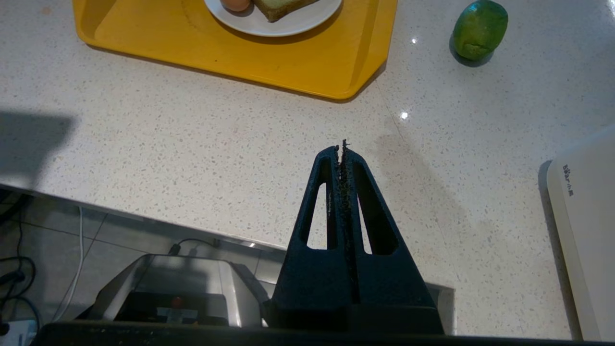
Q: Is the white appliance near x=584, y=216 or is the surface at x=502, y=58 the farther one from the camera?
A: surface at x=502, y=58
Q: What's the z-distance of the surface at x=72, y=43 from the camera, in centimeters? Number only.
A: 41.1
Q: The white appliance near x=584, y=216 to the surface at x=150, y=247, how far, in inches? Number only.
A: 46.6
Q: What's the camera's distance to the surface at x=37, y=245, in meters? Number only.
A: 1.091
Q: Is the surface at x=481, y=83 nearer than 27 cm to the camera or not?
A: No
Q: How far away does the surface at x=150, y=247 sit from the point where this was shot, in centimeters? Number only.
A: 110.1
